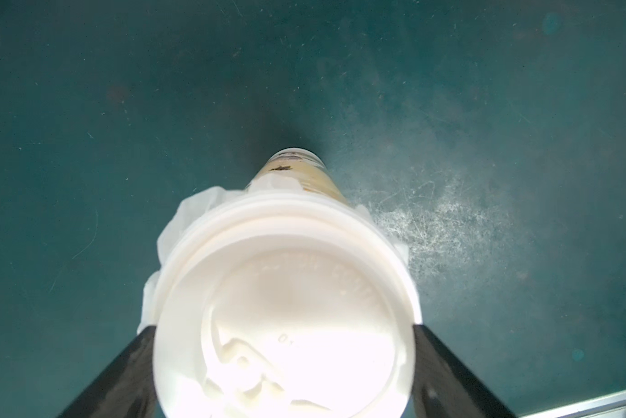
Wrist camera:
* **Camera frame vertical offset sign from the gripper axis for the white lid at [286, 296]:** up
